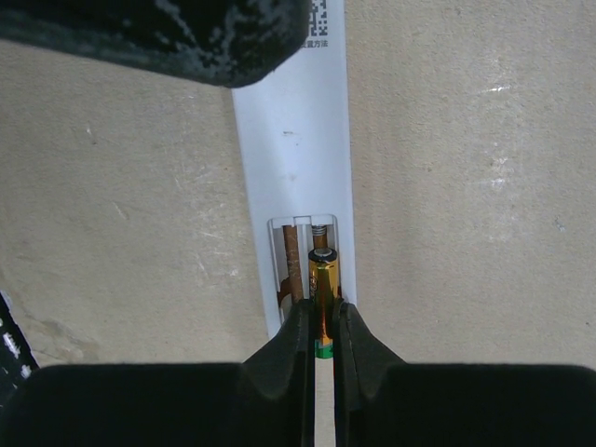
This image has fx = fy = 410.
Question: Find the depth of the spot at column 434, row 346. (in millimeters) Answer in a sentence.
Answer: Measured from the camera, the spot at column 434, row 346 is 182 mm away.

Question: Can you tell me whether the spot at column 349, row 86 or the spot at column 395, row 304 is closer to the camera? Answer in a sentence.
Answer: Between the spot at column 349, row 86 and the spot at column 395, row 304, the lens is nearest to the spot at column 349, row 86.

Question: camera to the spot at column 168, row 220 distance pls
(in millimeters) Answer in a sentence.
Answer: Along the camera's viewing axis, the spot at column 168, row 220 is 165 mm out.

